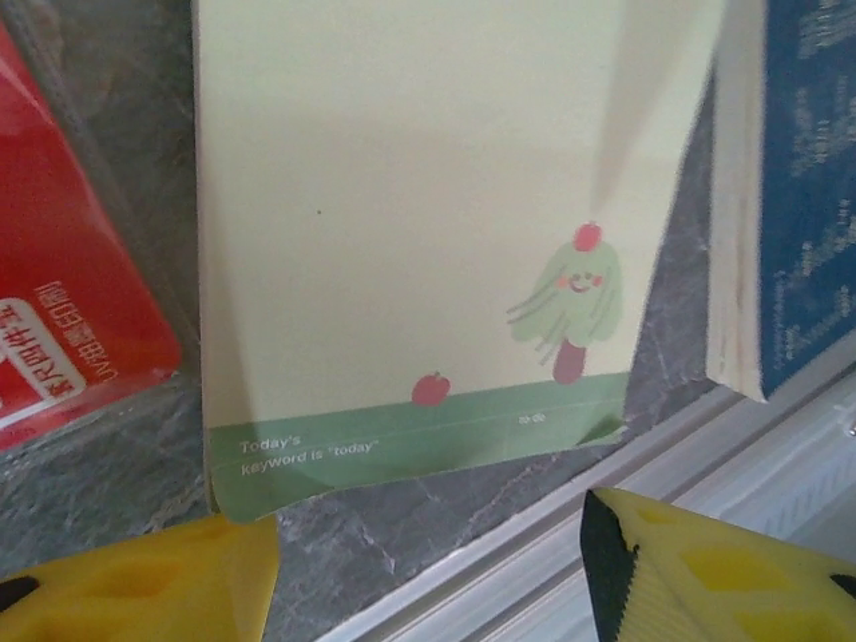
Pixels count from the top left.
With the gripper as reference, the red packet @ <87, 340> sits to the left.
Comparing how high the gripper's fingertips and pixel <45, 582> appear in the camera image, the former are higher.
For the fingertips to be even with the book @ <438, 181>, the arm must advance 1.4cm.
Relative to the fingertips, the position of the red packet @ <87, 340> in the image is higher.
